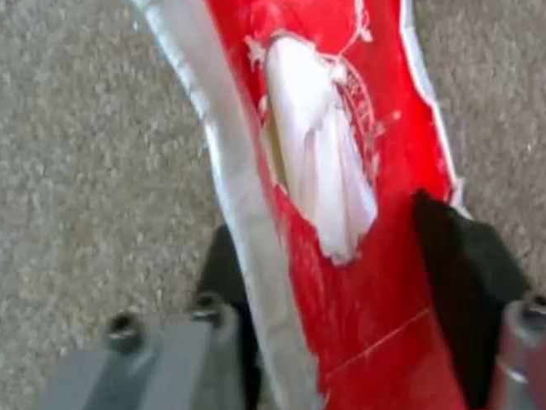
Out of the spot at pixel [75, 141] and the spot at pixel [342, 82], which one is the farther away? spot at pixel [75, 141]
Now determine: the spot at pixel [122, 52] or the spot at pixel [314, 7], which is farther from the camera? spot at pixel [122, 52]
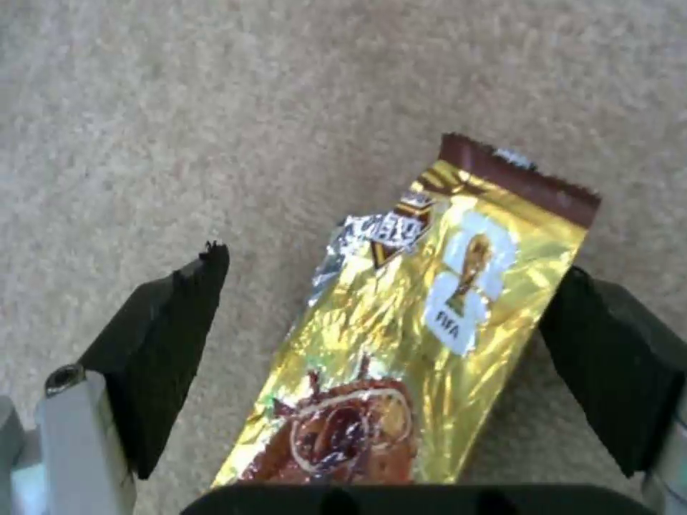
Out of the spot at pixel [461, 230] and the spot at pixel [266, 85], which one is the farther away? spot at pixel [266, 85]
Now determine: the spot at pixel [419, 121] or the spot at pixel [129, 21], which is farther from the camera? spot at pixel [129, 21]
